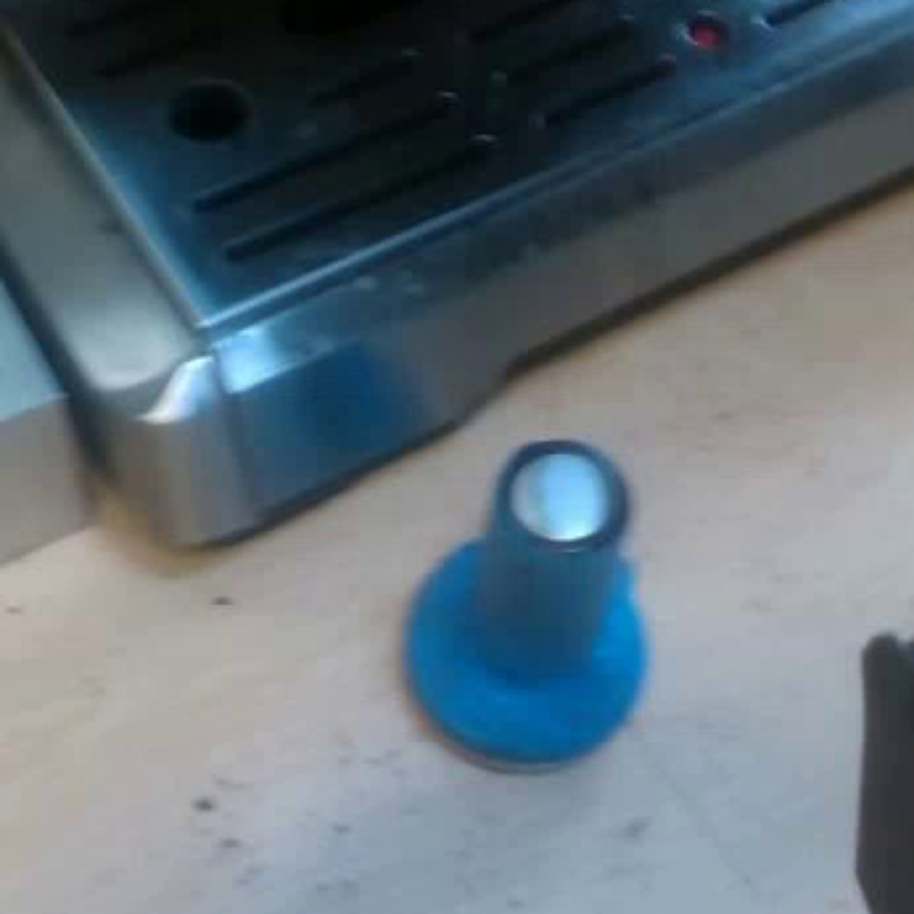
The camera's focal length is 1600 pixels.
[INFO] the blue tamper at pixel (527,614) width estimate: 4.9 centimetres
[INFO] the blue tamper at pixel (527,614) z-depth: 29.8 centimetres
